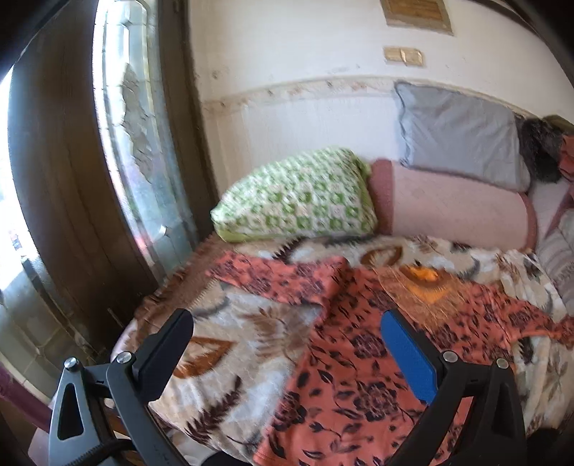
Can you tell how far pixel (375, 416) is from the camera? Answer: roughly 24.6 centimetres
Does pixel (252, 148) lie beyond 60 centimetres of the camera? Answer: yes
I want to know how far pixel (321, 124) is from the camera. Answer: roughly 89.3 centimetres
